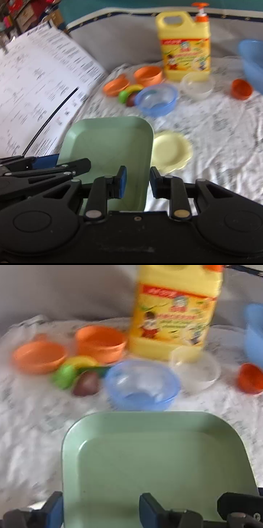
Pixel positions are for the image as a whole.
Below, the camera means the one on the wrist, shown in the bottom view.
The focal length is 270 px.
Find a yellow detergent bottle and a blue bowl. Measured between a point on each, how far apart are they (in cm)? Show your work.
Yellow detergent bottle: pixel (175, 302), depth ≈ 41.8 cm
Blue bowl: pixel (142, 386), depth ≈ 43.2 cm
Difference in the image plane ≈ 16.3 cm
Depth difference = 43.2 - 41.8 = 1.4 cm
Total distance = √(difference in the image plane² + depth difference²) = √(16.3² + 1.4²) = 16.4 cm
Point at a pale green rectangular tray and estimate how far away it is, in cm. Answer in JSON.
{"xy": [153, 462], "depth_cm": 18.3}
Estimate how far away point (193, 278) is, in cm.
38.4
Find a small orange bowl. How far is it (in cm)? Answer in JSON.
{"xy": [253, 378], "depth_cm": 46.3}
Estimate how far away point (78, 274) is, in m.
0.531
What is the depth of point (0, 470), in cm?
31.0
